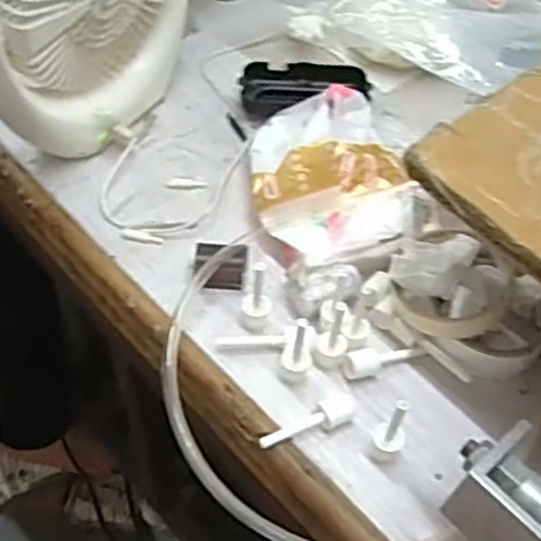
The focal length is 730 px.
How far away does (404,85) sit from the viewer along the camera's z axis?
2.221ft

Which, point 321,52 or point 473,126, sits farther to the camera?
point 321,52

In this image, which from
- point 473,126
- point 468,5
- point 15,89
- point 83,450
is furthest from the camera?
point 83,450

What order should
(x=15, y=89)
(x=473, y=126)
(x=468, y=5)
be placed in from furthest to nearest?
(x=468, y=5) > (x=15, y=89) > (x=473, y=126)

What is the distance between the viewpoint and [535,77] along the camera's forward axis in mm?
473

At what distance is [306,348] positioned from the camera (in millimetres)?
489

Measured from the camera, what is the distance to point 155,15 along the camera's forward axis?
0.601 m

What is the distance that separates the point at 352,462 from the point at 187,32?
0.457 m

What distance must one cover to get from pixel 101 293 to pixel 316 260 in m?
0.160

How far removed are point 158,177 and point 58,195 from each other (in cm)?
8.0

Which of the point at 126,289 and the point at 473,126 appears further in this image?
the point at 126,289

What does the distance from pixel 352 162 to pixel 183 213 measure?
138 mm

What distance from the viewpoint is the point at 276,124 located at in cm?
60.0

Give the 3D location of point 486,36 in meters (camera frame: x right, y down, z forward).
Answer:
(0.190, -0.206, 0.649)

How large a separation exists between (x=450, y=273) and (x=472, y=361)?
6.2 centimetres

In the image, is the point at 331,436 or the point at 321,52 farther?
the point at 321,52

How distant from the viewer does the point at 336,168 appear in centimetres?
54.8

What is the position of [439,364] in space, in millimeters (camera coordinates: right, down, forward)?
(118, 66, 510)

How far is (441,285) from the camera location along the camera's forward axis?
48.6cm

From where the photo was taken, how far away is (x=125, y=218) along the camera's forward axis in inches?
22.29

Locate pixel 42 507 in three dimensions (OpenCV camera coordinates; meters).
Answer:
(-0.347, 0.361, 1.102)

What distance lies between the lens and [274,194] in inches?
21.41
